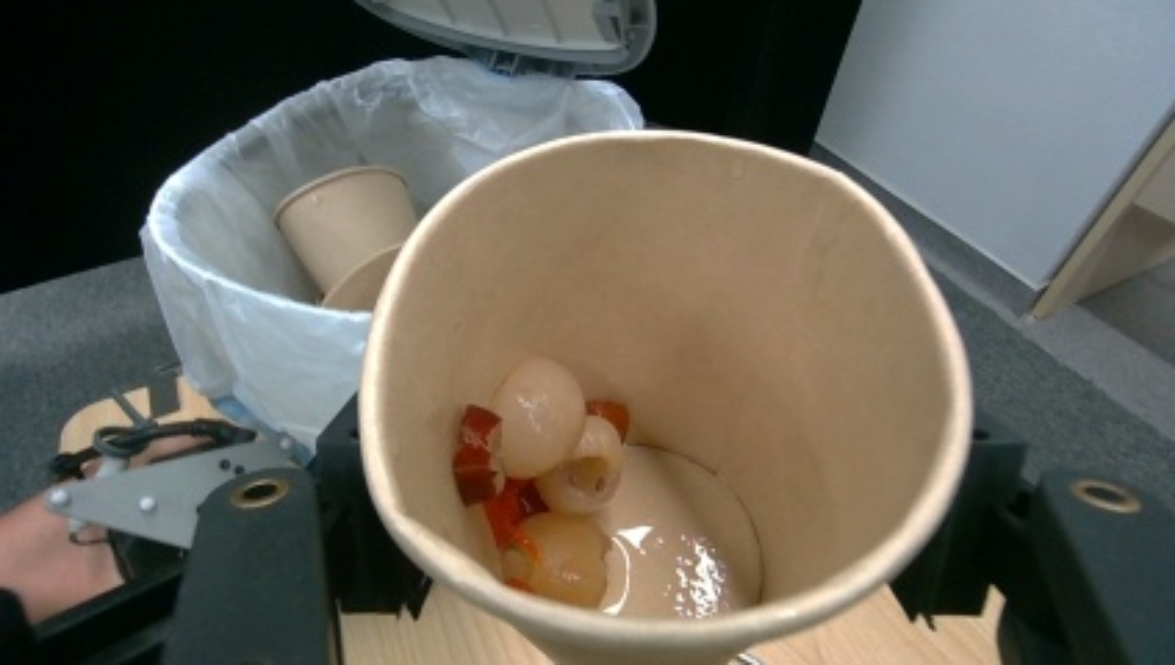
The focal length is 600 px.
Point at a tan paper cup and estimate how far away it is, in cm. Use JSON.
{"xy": [672, 259], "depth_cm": 11.8}
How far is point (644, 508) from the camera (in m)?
0.141
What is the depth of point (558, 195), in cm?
9.9
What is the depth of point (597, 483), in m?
0.129
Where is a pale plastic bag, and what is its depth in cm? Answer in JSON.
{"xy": [430, 117], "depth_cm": 35.9}
